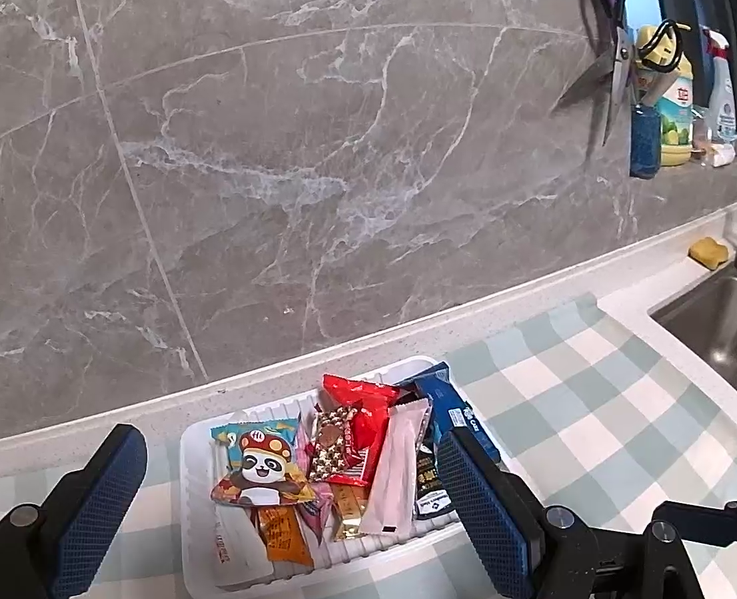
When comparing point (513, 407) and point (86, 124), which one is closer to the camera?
point (86, 124)

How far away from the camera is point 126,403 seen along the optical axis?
424mm

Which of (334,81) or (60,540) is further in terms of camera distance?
(334,81)

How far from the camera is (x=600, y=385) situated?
49.2cm

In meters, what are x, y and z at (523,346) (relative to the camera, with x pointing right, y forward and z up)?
(0.229, 0.571, -0.063)

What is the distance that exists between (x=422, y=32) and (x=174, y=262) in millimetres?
359

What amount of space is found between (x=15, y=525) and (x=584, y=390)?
22.57 inches

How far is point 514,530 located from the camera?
0.236 ft

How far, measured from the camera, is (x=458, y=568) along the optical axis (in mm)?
292

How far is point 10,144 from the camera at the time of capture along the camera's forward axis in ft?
0.823

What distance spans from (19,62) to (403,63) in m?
0.376

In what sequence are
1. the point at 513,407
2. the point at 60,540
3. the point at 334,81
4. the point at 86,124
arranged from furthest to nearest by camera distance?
the point at 513,407, the point at 334,81, the point at 86,124, the point at 60,540

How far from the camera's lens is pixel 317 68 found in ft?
1.151

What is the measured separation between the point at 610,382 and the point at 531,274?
7.86 inches

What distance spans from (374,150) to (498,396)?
0.324m

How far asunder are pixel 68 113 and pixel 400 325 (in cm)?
44.2

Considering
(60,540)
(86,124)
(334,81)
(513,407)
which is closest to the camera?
(60,540)

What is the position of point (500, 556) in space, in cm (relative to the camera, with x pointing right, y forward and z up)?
(3.2, 7.5, -5.5)

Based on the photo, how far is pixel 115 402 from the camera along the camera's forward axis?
0.416 m

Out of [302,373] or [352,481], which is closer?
[352,481]

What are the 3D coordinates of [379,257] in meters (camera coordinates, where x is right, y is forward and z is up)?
(0.013, 0.477, 0.048)

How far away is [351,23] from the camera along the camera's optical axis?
342 mm

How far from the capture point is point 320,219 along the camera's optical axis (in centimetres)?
42.5
